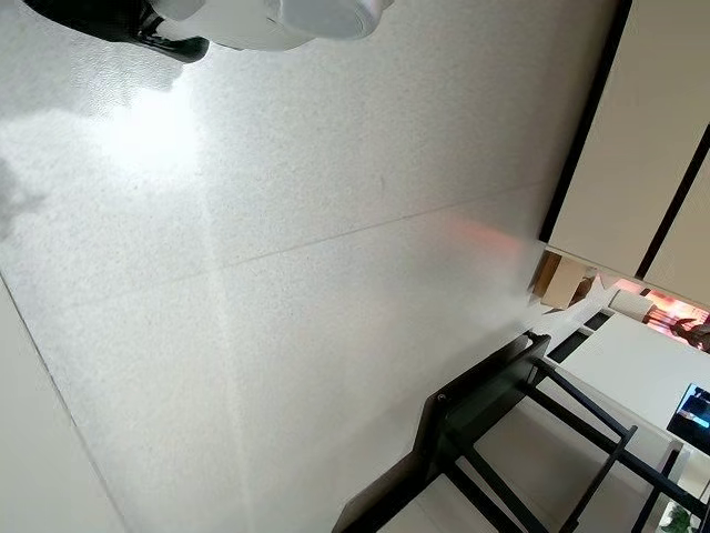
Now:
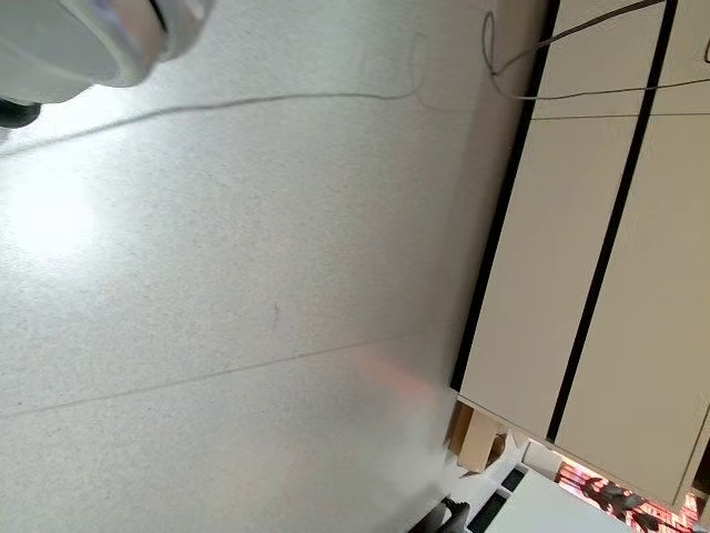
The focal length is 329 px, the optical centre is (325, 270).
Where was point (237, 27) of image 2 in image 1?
out of view
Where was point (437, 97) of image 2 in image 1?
out of view
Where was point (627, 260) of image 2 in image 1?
out of view
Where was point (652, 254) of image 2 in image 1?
out of view
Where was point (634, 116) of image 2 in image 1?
out of view
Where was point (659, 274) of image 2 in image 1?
out of view
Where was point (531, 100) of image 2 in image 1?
out of view
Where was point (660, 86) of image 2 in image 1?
out of view
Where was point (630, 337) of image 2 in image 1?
out of view
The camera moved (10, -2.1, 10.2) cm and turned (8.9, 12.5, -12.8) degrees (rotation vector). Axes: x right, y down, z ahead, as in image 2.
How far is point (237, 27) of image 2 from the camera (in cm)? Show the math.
Same point in image 1: out of view, so can't triangulate
Depth ≈ 42.7 cm
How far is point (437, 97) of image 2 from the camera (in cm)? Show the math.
Same point in image 1: out of view, so can't triangulate
Depth ≈ 69.8 cm
